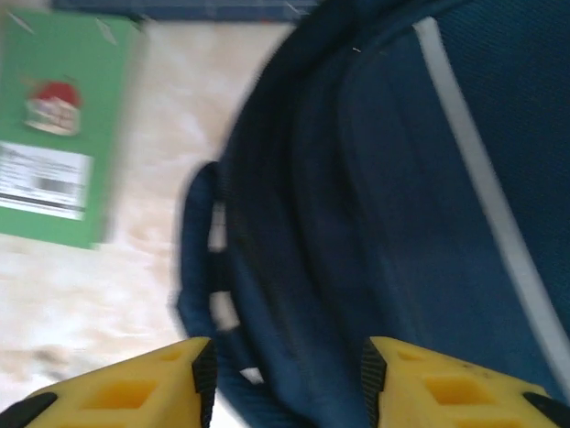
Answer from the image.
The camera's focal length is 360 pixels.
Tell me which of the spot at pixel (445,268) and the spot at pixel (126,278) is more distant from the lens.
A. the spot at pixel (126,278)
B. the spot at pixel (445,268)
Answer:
A
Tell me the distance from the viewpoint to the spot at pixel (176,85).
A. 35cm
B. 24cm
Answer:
B
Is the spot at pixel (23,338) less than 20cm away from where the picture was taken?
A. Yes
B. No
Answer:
B
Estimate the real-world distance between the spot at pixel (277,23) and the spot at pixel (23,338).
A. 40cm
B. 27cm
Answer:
B
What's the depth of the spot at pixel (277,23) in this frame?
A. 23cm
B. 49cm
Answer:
A
